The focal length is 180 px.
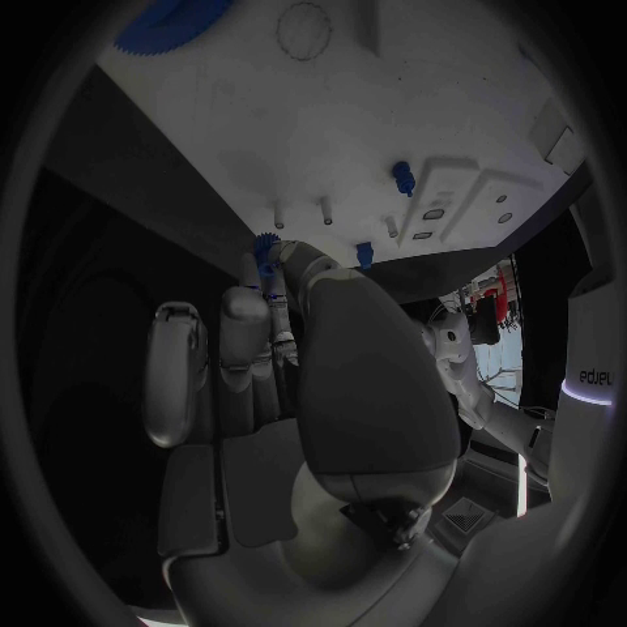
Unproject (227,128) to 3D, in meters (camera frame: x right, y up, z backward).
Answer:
(-0.047, 0.084, -0.071)

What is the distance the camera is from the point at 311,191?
12.8 cm

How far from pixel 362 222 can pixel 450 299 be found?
163.0cm

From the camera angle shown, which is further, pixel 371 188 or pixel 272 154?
pixel 371 188

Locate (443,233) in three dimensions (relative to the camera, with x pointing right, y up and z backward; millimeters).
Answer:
(177, 85, -182)

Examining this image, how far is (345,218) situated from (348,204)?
19 millimetres

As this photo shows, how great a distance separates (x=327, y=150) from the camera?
0.096 metres

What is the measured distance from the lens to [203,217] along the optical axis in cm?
13.8

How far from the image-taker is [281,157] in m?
0.097

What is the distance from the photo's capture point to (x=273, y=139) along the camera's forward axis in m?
0.084

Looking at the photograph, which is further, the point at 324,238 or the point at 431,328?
the point at 431,328

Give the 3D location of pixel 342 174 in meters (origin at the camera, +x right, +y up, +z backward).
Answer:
(0.025, 0.084, -0.115)

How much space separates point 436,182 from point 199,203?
0.203 metres

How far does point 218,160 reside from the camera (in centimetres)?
8.8

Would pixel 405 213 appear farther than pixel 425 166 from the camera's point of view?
Yes

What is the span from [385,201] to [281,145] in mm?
104

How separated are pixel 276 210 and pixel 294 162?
46 mm

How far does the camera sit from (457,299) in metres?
1.362

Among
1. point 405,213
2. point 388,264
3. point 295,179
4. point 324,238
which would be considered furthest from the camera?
point 388,264

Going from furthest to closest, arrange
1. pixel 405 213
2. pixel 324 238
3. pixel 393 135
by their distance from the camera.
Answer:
1. pixel 324 238
2. pixel 405 213
3. pixel 393 135

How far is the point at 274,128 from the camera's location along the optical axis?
7.9 cm

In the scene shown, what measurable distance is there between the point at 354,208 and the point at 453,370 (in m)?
0.352

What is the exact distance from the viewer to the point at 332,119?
77 millimetres
